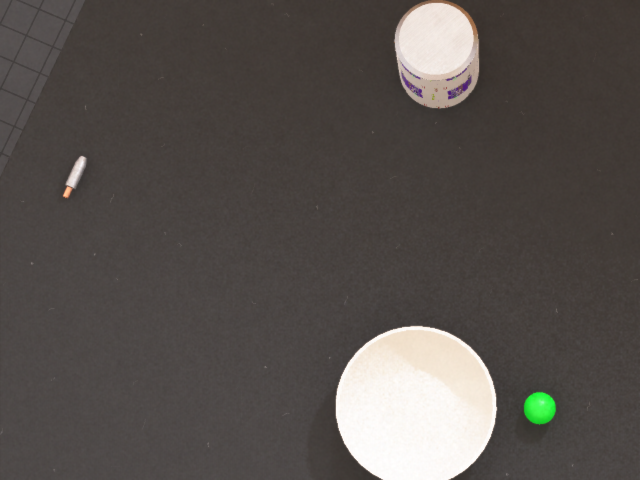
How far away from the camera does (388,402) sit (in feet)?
6.48

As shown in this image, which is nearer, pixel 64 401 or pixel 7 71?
pixel 64 401

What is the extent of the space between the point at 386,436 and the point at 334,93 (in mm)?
326

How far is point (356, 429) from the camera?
6.416ft

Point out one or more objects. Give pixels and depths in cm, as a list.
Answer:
- plug (75,175): 203.2 cm
- ball (539,408): 193.9 cm

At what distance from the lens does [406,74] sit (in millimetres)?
1951

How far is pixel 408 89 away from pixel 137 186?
0.884 feet

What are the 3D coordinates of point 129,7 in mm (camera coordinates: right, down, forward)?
(-181, -221, 2069)

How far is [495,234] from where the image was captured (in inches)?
78.76

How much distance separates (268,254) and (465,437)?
0.25 metres

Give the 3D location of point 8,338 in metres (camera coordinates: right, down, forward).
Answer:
(-0.289, 0.091, 2.018)

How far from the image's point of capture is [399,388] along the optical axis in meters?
1.98

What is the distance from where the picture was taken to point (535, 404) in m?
1.94

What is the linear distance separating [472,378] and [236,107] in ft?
1.12

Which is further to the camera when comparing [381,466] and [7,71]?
[7,71]

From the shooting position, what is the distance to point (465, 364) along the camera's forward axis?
195.7cm

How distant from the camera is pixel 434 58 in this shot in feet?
6.31

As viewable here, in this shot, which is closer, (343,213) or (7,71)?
(343,213)
